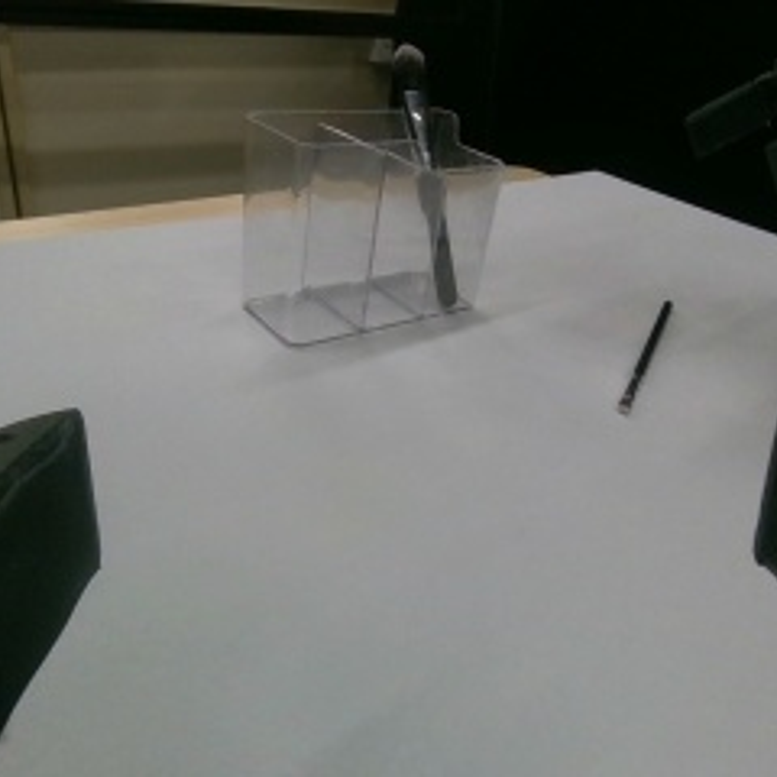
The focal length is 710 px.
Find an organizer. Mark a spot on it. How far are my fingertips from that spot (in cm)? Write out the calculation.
Where the fingertips would meet: at (417, 436), depth ≈ 11.4 cm
Organizer: at (367, 221), depth ≈ 33.5 cm
Ahead = object depth - fingertip depth = 33.5 - 11.4 = 22.1 cm
Right of the fingertips ≈ -0.5 cm
Down from the fingertips ≈ -8.7 cm
Total distance = √(ahead² + right² + down²) = √(22.1² + (-0.5)² + (-8.7)²) = 23.8 cm
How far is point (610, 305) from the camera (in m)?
0.444
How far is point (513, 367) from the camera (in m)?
0.363
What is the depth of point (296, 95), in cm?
173.7
